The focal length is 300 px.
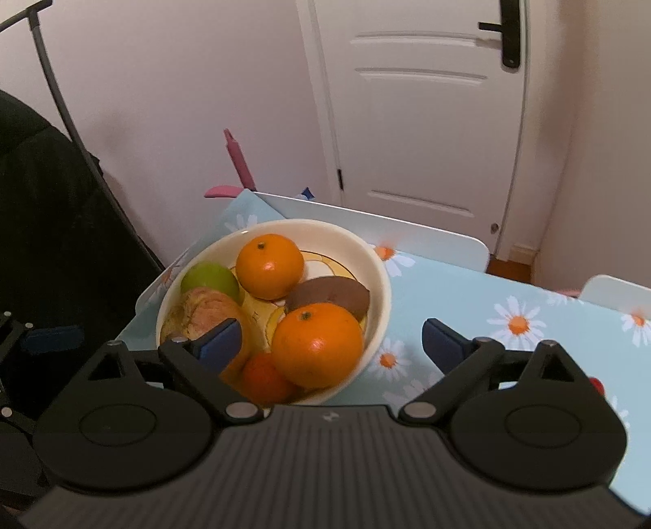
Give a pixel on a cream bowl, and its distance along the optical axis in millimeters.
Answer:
[379,277], 242 millimeters

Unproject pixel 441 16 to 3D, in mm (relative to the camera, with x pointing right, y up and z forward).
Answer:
(372, 772, 728)

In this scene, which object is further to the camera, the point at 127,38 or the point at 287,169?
the point at 287,169

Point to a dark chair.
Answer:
[61, 244]

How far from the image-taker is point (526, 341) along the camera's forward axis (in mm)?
206

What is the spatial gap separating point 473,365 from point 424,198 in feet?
4.229

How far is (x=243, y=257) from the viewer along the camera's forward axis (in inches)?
10.17

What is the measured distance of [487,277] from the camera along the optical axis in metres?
0.260

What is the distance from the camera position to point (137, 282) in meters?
0.532

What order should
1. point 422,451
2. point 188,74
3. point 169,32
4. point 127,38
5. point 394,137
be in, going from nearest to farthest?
1. point 422,451
2. point 127,38
3. point 169,32
4. point 188,74
5. point 394,137

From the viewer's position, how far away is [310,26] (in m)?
0.952

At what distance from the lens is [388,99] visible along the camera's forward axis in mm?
1050

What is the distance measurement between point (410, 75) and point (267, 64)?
51.0 centimetres

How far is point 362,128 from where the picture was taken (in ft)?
3.919

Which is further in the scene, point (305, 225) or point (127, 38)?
point (127, 38)

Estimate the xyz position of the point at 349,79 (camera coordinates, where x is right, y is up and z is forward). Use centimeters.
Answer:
(8.1, 67.4, 106.5)

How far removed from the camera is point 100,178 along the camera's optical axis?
0.390m

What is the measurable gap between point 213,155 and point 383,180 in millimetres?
761

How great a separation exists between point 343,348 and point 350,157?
1.254 meters
